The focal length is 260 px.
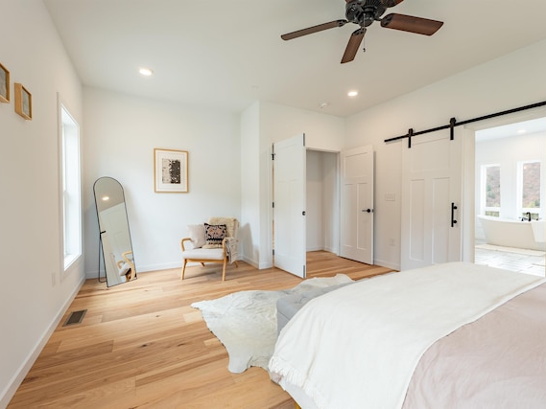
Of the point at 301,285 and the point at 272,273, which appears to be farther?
the point at 272,273

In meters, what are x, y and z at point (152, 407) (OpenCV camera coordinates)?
(-0.66, 1.12, 1.43)

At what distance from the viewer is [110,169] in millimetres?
3922

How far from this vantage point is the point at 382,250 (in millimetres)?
4362

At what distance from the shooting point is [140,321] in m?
2.46

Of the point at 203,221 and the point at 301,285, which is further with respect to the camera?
the point at 203,221

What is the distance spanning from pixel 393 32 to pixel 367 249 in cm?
323

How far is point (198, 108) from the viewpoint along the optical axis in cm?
450

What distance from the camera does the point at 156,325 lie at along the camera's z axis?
2.38m

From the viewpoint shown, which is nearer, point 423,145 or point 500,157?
point 423,145

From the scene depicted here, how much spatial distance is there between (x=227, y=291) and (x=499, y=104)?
3926mm

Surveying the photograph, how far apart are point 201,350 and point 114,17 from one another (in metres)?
2.95

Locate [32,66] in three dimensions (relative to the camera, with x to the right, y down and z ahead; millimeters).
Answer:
(-1824, -1049, 1988)

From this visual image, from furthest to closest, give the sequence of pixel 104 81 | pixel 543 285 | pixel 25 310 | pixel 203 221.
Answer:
pixel 203 221 → pixel 104 81 → pixel 25 310 → pixel 543 285

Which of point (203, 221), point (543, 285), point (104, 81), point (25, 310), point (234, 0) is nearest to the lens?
point (543, 285)

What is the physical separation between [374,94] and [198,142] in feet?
9.86

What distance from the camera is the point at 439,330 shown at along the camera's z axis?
92 centimetres

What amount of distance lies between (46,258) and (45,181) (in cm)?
63

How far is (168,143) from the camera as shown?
14.1ft

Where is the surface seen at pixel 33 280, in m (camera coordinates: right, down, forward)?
(-1.72, 0.55, 1.89)

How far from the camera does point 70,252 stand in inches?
130

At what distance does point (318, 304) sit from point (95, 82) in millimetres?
4223

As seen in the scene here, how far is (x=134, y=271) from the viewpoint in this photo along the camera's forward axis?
383 centimetres
